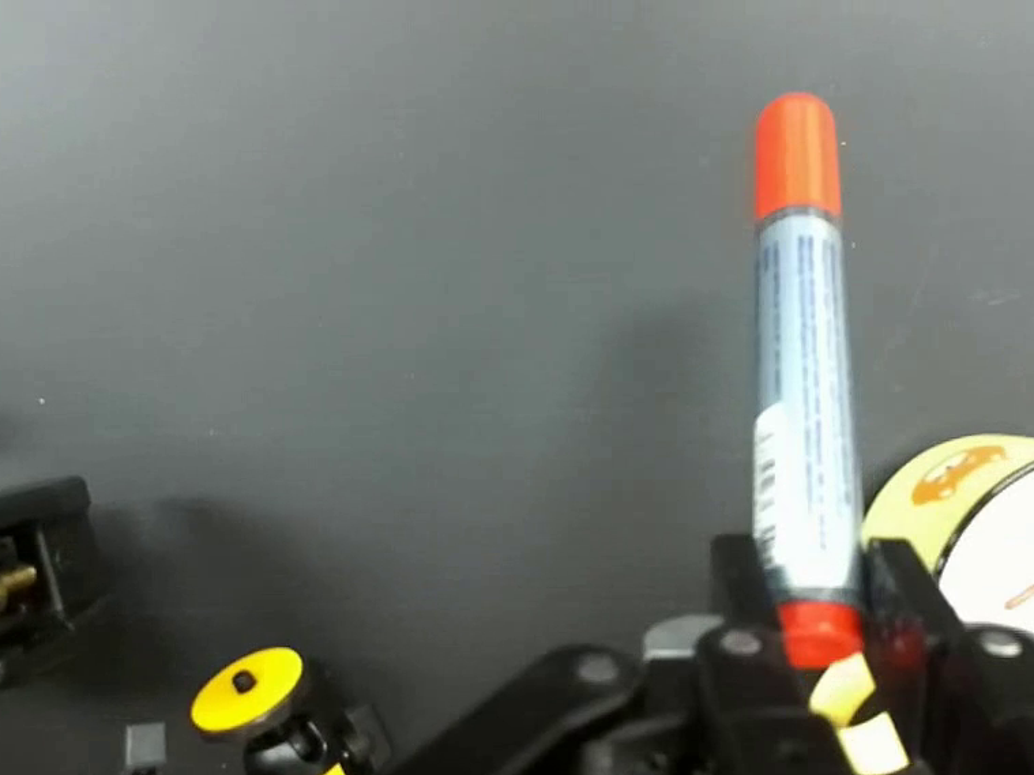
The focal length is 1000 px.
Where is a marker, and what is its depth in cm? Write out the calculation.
Position in the image: (805, 454)
Opposite edges: (759, 382), (849, 380)
Size in the image = sqrt((849 - 759)^2 + (382 - 380)^2) = 90 px
True size ≈ 1.6 cm
Distance from the camera = focal length * true size / size in the image = 1000 * 1.6 / 90 = 17.8 cm
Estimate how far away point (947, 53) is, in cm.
32.1
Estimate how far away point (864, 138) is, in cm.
32.3
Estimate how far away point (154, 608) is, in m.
0.329
